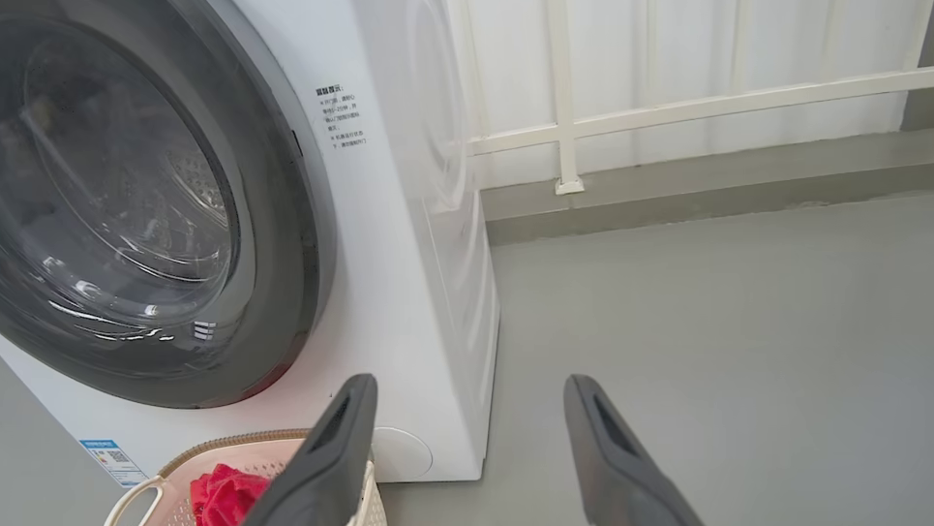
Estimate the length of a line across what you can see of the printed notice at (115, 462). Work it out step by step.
Physical span ≈ 9.3 cm
Edges: (95, 440), (136, 484)
Span in the image = √((136 − 95)² + (484 − 440)²) = 60 px
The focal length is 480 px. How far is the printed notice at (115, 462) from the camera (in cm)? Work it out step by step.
Distance from the camera = focal length × physical span ÷ span in the image = 480 × 9.3 ÷ 60 = 74.4 cm
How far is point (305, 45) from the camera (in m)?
0.359
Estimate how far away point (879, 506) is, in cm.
49.0
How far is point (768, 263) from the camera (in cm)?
94.1
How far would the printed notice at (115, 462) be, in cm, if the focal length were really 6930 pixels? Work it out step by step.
Distance from the camera = focal length × physical span ÷ span in the image = 6930 × 9.3 ÷ 60 = 1074.2 cm
